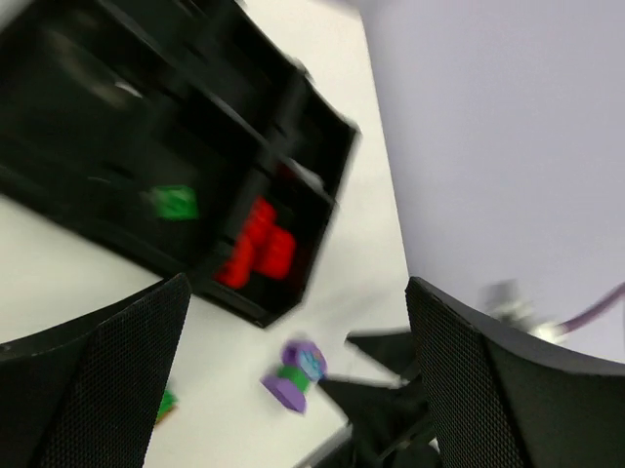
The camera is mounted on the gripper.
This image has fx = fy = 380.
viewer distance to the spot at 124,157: 32cm
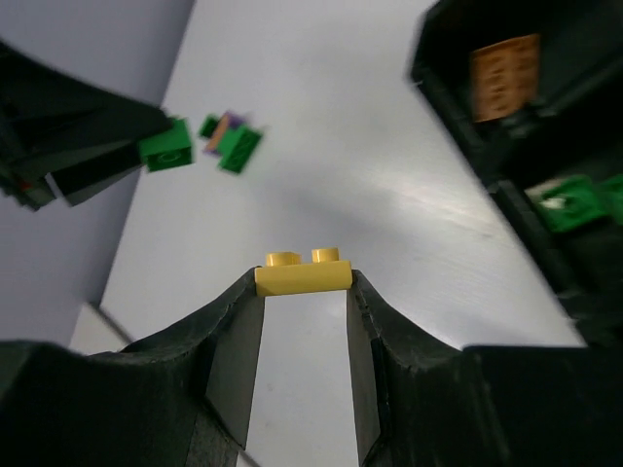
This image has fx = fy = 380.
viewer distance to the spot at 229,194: 51cm
